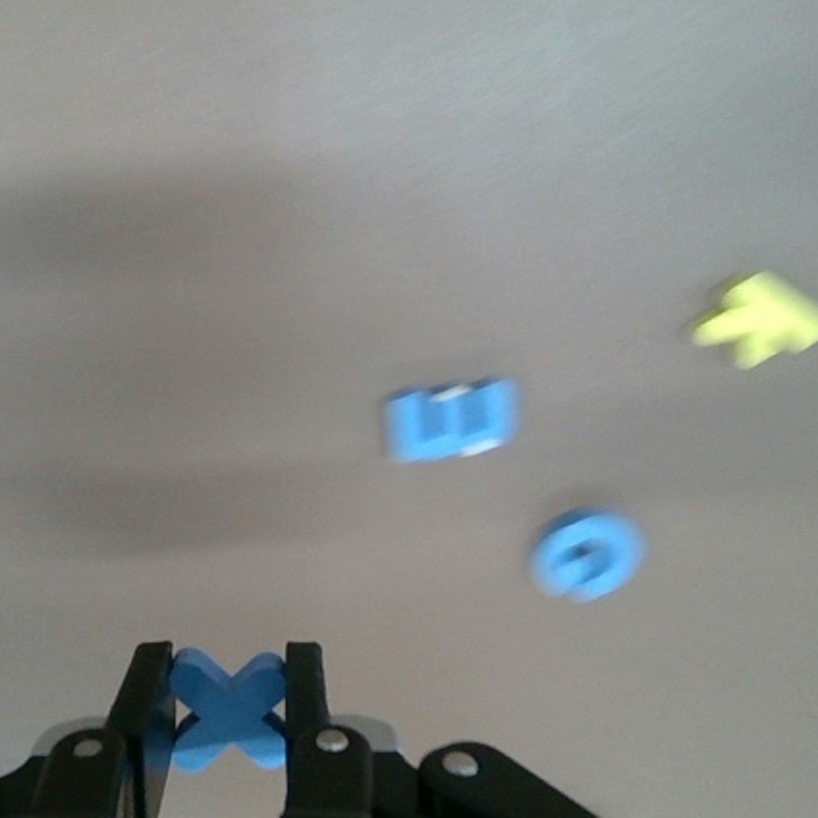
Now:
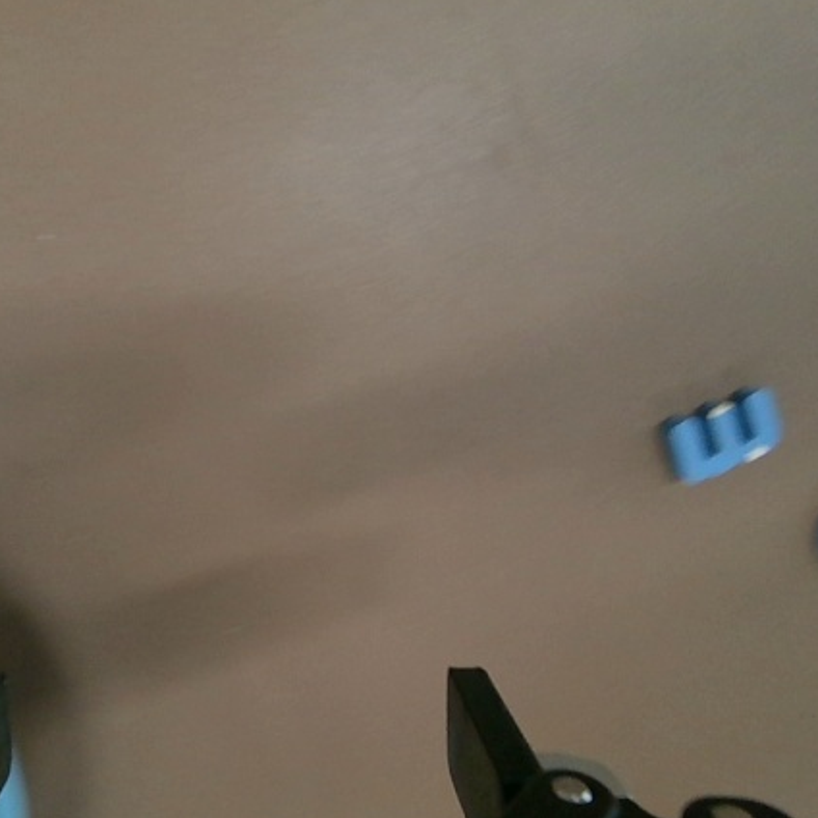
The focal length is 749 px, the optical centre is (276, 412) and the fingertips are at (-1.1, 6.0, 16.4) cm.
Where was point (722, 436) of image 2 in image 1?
[446, 421]
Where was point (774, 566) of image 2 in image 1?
[475, 565]
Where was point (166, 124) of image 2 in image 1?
out of view
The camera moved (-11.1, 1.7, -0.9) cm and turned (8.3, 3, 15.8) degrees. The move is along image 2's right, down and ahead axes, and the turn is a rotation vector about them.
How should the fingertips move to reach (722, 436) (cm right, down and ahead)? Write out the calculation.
Match in image 1: (446, 421)
Lens distortion: small
With the camera's turn undone = (446, 421) rotated by (-8.3, -3, -15.8) degrees = (418, 487)
Parallax in x = 418 - 722 = -304 px
Pixels from centre = 418 - 276 = 142 px
Depth = (focal length * move right - pixels from centre * move ahead) / parallax = (749 * (-11.1) - 142 * (-0.9)) / (-304) = (-8313.9 - (-127.8)) / (-304) = -8186.1 / (-304) = 26.9 cm
Right of the camera ≈ 16.2 cm
Down from the camera ≈ 0.9 cm
From the fingertips = (right, down, depth) - fingertips = (16.2, 0.9, 26.9) - (-1.1, 6.0, 16.4) = (17.3, -5.1, 10.5) cm
If I closed now, would that point be between the fingertips? no
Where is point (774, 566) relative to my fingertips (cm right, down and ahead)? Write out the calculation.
Match in image 1: (475, 565)
Lens distortion: small
With the camera's turn undone = (475, 565) rotated by (-8.3, -3, -15.8) degrees = (490, 621)
Parallax in x = 490 - 774 = -284 px
Pixels from centre = 490 - 276 = 214 px
Depth = (focal length * move right - pixels from centre * move ahead) / parallax = (749 * (-11.1) - 214 * (-0.9)) / (-284) = (-8313.9 - (-192.6)) / (-284) = -8121.3 / (-284) = 28.6 cm
Right of the camera ≈ 19.3 cm
Down from the camera ≈ 6.0 cm
From the fingertips = (right, down, depth) - fingertips = (19.3, 6.0, 28.6) - (-1.1, 6.0, 16.4) = (20.4, 0.0, 12.2) cm
If I closed now, would that point be between the fingertips? no
